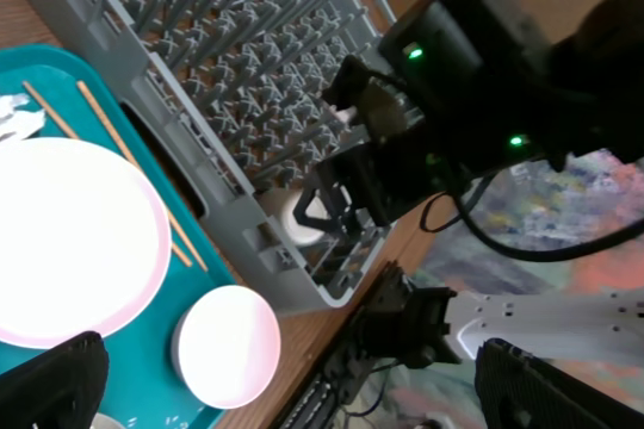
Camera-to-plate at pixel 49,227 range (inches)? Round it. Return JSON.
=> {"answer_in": 14}
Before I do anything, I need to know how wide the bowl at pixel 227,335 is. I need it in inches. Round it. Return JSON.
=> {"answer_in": 5}
